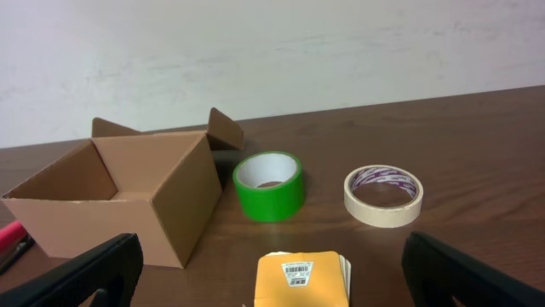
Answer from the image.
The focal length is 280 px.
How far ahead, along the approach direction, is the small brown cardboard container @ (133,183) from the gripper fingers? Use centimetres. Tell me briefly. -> Approx. 31 cm.
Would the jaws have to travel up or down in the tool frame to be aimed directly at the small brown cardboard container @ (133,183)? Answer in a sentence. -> The gripper should go down.
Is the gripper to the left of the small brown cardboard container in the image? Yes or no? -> no
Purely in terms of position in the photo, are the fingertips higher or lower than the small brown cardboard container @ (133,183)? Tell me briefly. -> The fingertips are lower in the photo.
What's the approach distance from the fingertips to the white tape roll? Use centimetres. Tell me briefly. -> Estimated 17 cm.
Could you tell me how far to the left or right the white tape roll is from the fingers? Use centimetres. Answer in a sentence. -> My estimate is 13 cm right.
